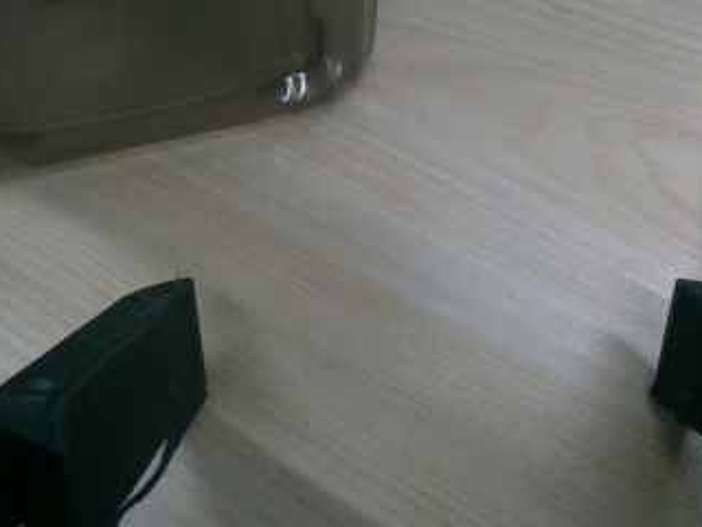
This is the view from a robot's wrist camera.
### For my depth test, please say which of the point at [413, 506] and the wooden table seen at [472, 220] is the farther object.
Looks like the wooden table seen at [472, 220].

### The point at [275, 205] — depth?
Estimated at 118 millimetres.

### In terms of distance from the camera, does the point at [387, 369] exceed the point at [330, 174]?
no

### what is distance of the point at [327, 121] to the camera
Roughly 129 millimetres from the viewpoint.

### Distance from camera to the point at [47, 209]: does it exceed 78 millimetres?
yes

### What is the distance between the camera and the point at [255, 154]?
It's about 126 millimetres away.

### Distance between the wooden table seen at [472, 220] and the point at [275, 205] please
approx 48 millimetres

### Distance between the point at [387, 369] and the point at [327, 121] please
Around 69 millimetres, point to point.

